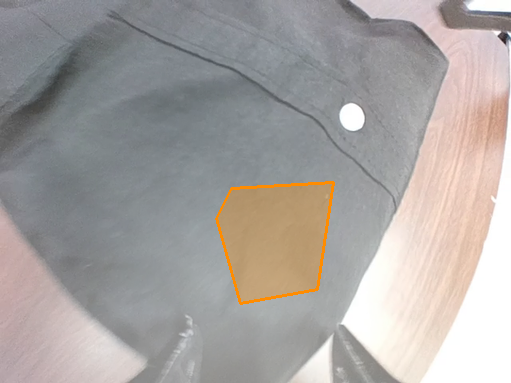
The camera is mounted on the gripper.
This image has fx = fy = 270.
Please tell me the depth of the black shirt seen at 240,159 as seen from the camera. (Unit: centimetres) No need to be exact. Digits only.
13
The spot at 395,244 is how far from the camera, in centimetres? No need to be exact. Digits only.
14
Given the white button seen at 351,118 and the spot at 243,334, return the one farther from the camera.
white button seen at 351,118
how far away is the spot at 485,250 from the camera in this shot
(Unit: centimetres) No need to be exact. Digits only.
15
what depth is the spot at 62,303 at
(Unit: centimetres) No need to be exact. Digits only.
10
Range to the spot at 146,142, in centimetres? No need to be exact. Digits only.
12
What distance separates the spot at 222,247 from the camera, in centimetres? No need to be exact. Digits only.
12
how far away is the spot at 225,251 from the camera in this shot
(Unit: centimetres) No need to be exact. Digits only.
12
